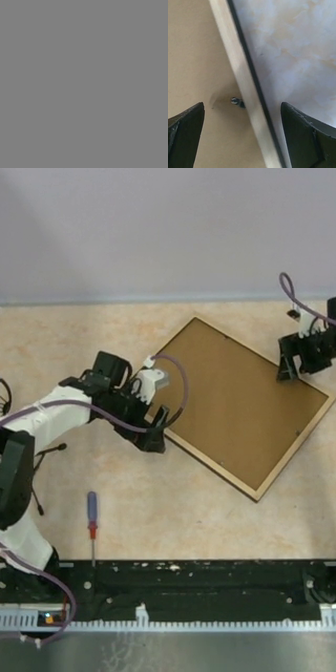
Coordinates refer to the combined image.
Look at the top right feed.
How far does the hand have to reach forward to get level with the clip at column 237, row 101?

about 0.9 centimetres

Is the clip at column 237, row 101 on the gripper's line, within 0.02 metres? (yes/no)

yes

